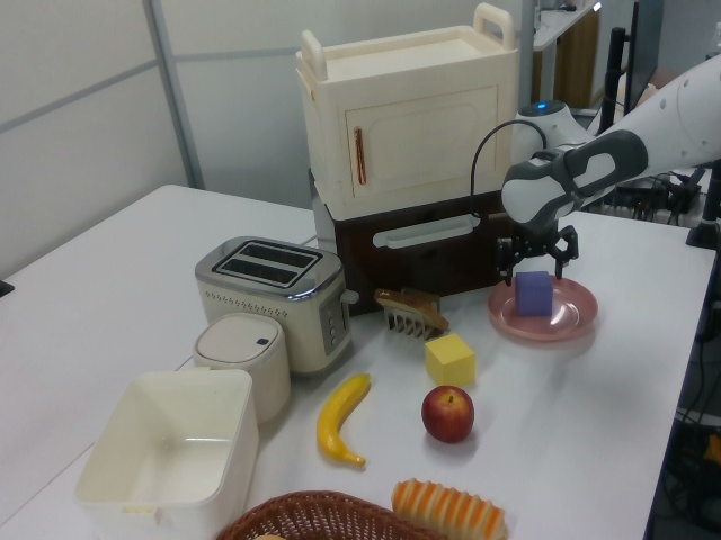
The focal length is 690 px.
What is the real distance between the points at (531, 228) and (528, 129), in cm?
18.5
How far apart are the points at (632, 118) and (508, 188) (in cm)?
21.2
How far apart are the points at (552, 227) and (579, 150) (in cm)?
28.7
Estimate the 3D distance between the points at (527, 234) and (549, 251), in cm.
7.0
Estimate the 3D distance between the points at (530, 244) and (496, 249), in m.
0.059
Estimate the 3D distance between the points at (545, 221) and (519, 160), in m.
0.145
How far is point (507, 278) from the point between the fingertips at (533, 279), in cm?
5.3
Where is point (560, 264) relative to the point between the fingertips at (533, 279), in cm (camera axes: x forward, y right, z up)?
-3.2, 4.0, 2.7
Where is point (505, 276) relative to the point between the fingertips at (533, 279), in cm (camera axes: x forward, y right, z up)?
-1.8, -5.6, 0.6
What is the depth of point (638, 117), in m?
0.818
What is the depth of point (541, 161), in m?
0.978
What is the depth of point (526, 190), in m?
0.964
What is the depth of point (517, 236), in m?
1.189
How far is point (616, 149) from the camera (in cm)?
82.9
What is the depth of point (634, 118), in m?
0.821
